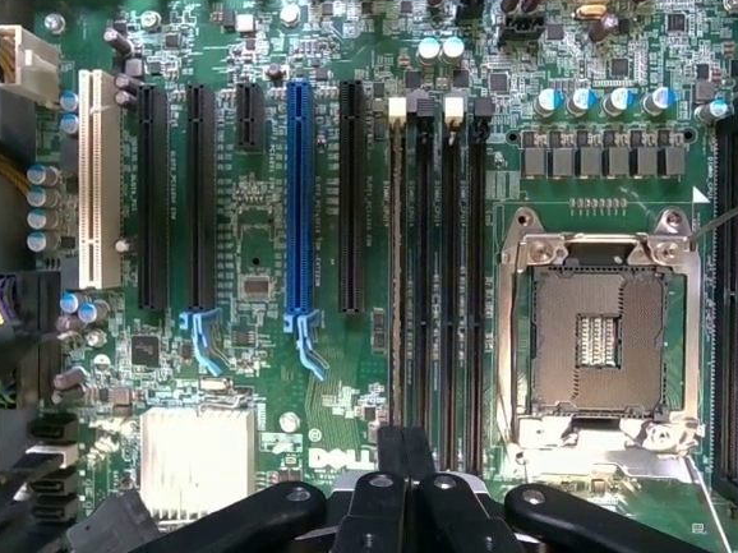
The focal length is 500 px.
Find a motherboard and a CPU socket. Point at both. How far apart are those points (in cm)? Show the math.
Motherboard: pixel (261, 215), depth ≈ 20.5 cm
CPU socket: pixel (599, 337), depth ≈ 19.5 cm
Difference in the image plane ≈ 14.2 cm
Depth difference = 20.5 - 19.5 = 1.0 cm
Distance = sqrt(difference in the image plane^2 + depth difference^2) = sqrt(14.2^2 + 1.0^2) = 14.2 cm
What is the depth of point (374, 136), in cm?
20.1
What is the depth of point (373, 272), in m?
0.20
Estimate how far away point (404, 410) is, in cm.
19.9
